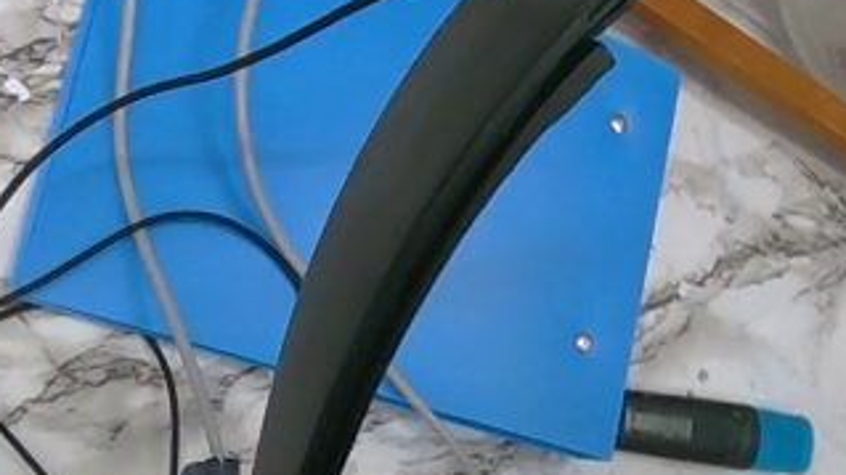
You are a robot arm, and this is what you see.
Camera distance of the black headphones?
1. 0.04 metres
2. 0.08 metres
2
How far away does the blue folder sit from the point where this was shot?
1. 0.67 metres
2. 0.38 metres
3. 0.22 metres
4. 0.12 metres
2
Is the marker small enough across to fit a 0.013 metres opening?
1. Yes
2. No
2
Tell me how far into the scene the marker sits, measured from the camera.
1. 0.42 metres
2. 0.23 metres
1
